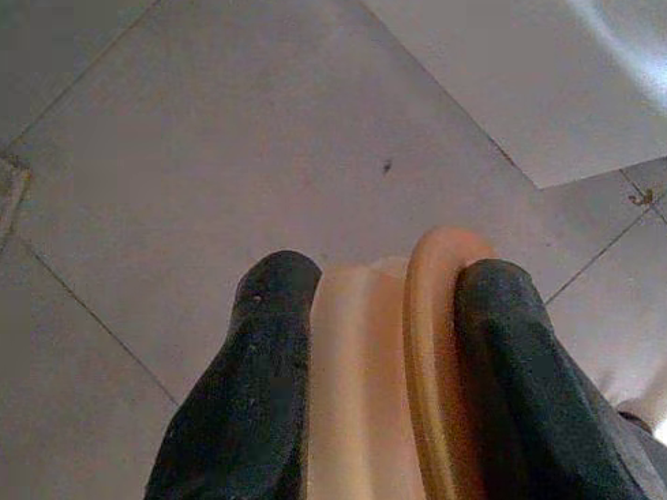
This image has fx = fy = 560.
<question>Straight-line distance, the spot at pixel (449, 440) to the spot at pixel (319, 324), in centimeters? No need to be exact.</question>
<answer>3 cm.</answer>
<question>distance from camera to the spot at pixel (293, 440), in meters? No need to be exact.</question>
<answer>0.06 m.</answer>
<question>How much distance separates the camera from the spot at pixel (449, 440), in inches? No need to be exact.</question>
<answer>3 in.</answer>
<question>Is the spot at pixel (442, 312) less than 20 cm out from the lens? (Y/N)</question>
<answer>Y.</answer>
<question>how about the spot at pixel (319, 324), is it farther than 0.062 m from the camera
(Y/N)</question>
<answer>Y.</answer>
